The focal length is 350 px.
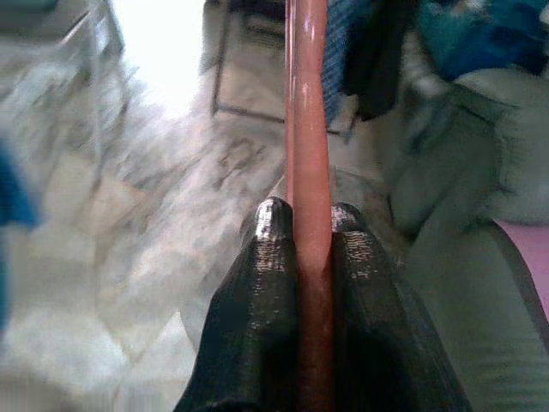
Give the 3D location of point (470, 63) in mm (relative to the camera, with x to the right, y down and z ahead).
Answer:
(507, -364, 893)

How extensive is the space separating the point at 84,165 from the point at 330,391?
116.9cm

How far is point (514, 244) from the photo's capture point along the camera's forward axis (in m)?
0.593

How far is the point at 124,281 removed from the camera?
86.6cm

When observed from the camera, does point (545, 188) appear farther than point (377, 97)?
No

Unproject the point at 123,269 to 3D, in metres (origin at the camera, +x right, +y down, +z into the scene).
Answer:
(-0.384, 0.166, 0.883)

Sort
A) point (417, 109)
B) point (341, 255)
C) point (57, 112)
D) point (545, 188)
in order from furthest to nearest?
point (57, 112)
point (417, 109)
point (545, 188)
point (341, 255)

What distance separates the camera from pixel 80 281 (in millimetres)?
849

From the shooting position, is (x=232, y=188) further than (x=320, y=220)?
Yes

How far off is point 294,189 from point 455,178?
868 millimetres

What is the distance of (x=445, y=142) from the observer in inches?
34.55

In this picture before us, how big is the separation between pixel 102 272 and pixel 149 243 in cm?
13.3

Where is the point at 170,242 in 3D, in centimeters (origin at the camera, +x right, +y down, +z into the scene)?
(-28.5, 10.4, 94.8)

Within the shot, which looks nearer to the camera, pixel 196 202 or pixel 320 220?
pixel 320 220

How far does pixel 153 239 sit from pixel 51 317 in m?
0.286

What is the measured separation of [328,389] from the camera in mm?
63

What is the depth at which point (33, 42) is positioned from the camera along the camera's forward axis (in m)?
0.794

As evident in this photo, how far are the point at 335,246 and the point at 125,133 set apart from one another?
4.080 feet

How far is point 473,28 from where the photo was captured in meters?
0.859

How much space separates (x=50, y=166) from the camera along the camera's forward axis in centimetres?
102.9

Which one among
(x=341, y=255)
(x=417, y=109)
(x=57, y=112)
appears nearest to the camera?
(x=341, y=255)

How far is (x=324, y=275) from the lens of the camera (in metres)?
0.071

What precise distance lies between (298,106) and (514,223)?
685 millimetres
